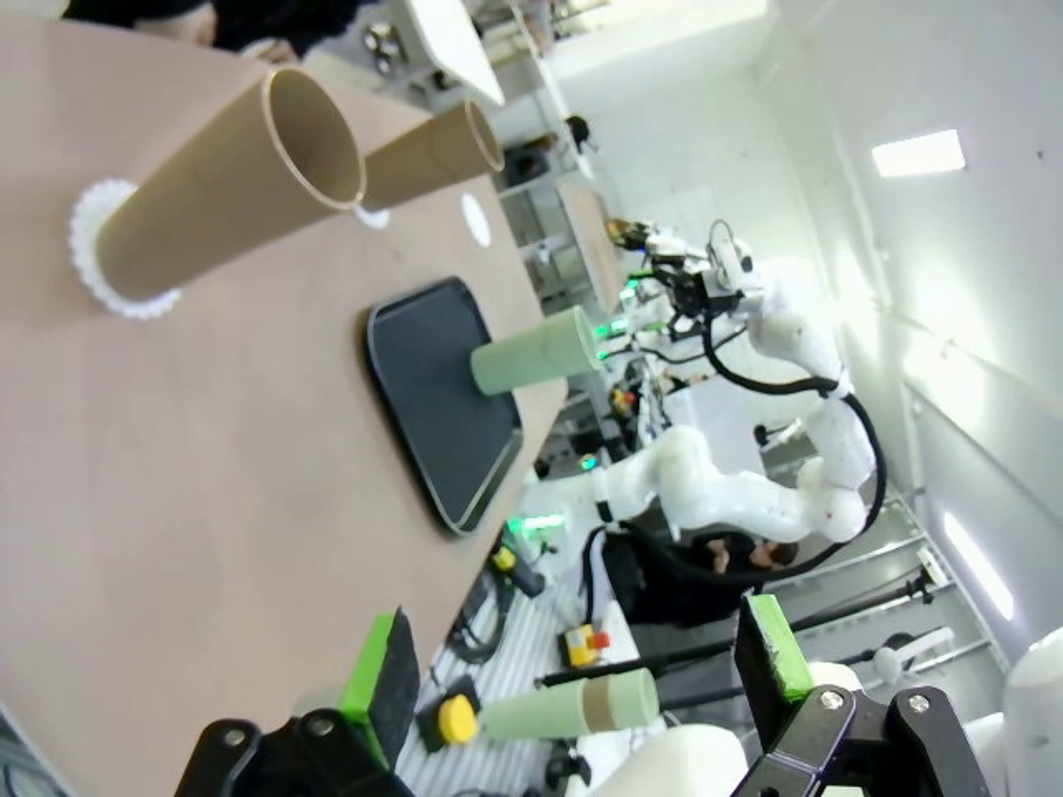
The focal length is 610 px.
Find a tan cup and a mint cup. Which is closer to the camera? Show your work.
Tan cup: pixel (274, 165), depth ≈ 24.5 cm
Mint cup: pixel (555, 349), depth ≈ 76.4 cm
Comparison: 24.5 < 76.4
Closer: tan cup
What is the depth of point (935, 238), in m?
2.703
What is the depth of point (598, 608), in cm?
136.3
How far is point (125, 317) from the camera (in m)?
0.310
